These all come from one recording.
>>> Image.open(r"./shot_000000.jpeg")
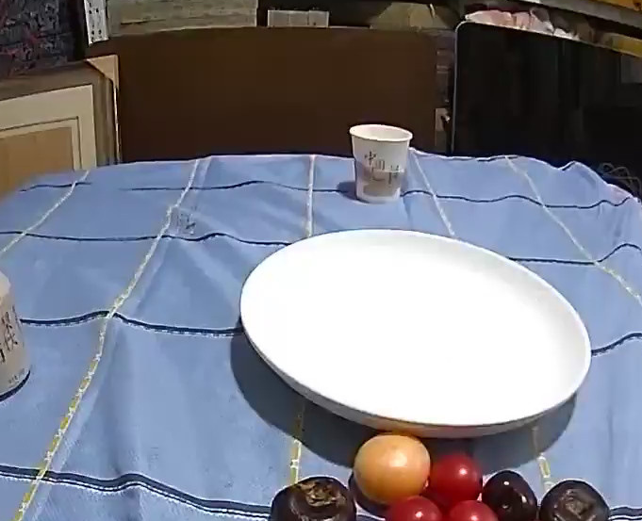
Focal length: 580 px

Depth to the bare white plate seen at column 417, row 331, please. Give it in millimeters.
439

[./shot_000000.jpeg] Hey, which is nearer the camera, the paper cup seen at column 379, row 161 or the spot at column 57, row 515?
spot at column 57, row 515

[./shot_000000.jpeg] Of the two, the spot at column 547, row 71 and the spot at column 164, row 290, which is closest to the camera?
spot at column 164, row 290

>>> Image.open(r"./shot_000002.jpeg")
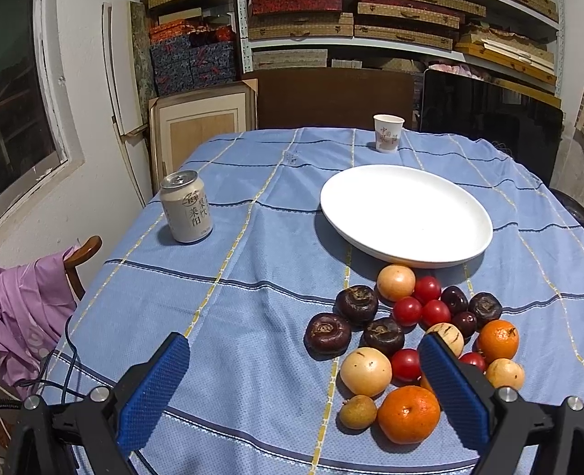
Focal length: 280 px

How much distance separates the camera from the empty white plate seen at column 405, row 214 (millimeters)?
402

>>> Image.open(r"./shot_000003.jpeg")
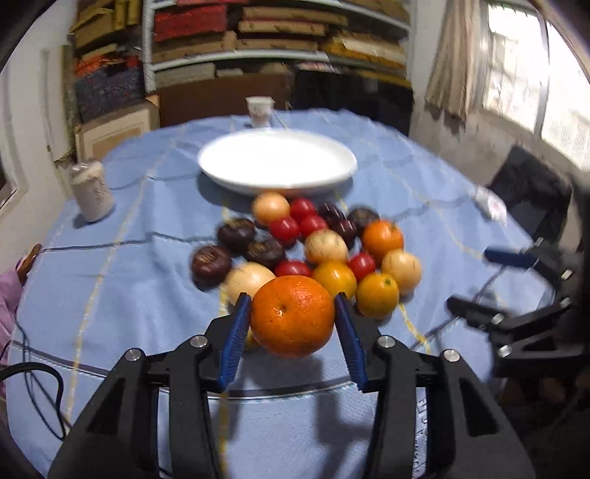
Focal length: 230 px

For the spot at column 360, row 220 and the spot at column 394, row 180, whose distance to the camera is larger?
spot at column 394, row 180

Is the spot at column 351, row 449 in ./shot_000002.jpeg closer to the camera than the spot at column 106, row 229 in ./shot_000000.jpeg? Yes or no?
yes

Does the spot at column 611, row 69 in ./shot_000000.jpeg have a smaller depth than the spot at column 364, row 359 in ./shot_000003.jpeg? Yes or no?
no

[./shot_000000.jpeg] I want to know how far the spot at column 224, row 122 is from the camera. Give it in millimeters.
1468

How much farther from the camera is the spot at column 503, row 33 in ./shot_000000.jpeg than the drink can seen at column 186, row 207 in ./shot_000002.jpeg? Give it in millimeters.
1001

